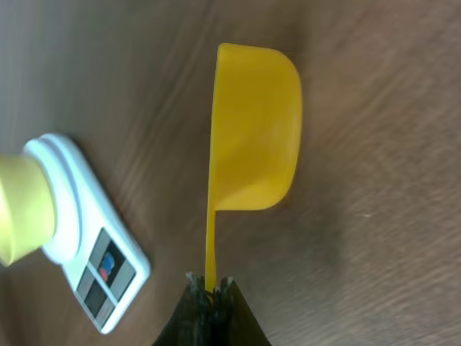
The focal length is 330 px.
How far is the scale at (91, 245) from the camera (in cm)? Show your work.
Actual size ≈ 20.9 cm
Opposite edges: (9, 156), (114, 326)
Apparent size = √((114 − 9)² + (326 − 156)²) = 200 px
Distance = focal length × actual size ÷ apparent size = 330 × 20.9 ÷ 200 = 34.5 cm
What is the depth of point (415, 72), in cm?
13.5
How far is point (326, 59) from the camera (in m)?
0.16
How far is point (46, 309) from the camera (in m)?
0.58
